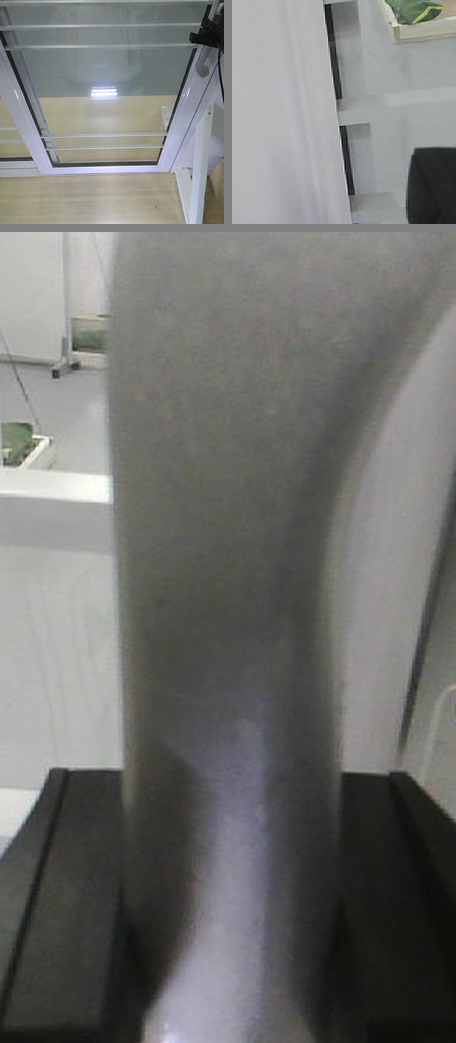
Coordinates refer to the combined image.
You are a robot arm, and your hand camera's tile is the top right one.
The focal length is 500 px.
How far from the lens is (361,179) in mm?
309

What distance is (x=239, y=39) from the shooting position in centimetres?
24.3

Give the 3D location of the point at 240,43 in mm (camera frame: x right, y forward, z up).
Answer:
(-51, 244, 34)

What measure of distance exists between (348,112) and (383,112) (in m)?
0.024

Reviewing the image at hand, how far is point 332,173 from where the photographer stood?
0.299 meters

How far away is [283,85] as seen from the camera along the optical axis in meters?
0.255

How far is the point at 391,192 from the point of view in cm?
30.2

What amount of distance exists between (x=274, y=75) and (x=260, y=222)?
0.324 ft

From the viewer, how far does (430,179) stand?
0.103m

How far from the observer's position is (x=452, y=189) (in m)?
0.099

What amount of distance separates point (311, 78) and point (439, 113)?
0.327 feet

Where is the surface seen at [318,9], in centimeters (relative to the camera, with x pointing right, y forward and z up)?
(-1.3, 25.4, 5.2)

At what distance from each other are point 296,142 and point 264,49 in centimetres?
5.9

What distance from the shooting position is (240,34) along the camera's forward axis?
241 mm
